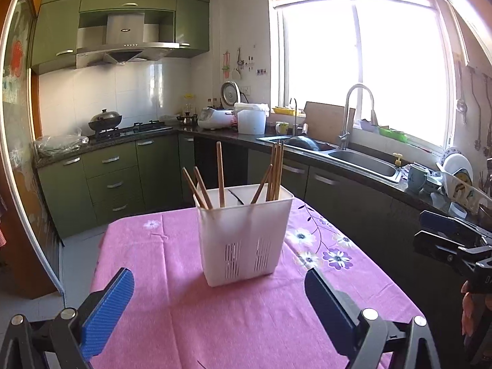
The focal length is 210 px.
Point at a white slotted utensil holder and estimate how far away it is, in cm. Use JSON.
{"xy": [243, 238], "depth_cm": 30.5}
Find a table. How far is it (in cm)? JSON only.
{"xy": [187, 330], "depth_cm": 27.3}
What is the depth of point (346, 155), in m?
1.021
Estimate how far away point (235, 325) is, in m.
0.280
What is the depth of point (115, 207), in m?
1.695
